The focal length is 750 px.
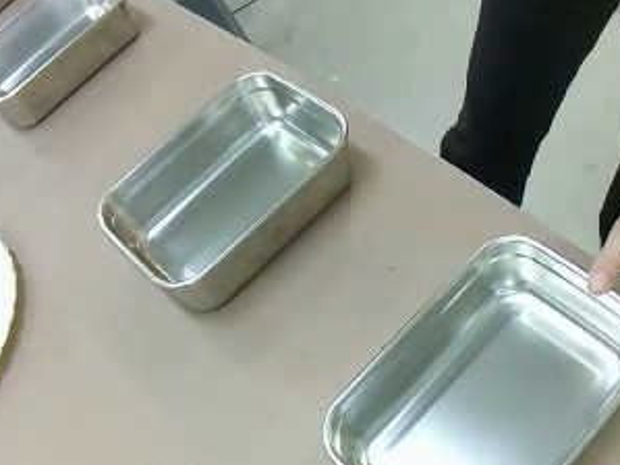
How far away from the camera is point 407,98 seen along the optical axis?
189.1 centimetres

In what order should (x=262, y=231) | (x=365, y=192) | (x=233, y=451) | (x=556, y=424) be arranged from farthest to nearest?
1. (x=365, y=192)
2. (x=262, y=231)
3. (x=233, y=451)
4. (x=556, y=424)

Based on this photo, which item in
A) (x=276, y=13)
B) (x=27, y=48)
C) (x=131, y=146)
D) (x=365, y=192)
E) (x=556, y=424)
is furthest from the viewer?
(x=276, y=13)

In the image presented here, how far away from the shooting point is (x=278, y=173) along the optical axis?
612 millimetres

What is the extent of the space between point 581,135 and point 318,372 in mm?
1351

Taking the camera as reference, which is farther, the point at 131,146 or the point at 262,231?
the point at 131,146

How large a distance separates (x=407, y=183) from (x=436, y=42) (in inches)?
59.30

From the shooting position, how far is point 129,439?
515mm

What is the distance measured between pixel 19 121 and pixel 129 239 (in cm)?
24.3

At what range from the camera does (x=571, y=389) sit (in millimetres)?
450

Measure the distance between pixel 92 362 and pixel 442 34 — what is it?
1652 mm

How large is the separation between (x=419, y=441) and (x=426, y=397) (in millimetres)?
29

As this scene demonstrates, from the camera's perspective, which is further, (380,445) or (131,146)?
(131,146)

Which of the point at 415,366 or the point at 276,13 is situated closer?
the point at 415,366

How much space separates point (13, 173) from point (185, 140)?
0.742 feet

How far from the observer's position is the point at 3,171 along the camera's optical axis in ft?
2.36

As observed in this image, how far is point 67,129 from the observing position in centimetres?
72.2

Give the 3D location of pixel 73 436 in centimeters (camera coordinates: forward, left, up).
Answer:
(52.9, 17.9, -15.1)

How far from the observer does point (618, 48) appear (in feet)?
5.84

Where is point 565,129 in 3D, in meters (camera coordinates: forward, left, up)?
(1.681, -0.597, 0.250)

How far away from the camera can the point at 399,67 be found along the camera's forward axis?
1961 mm

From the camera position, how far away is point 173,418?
0.52 meters

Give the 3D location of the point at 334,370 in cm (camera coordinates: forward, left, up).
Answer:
(50.2, -1.7, -9.3)
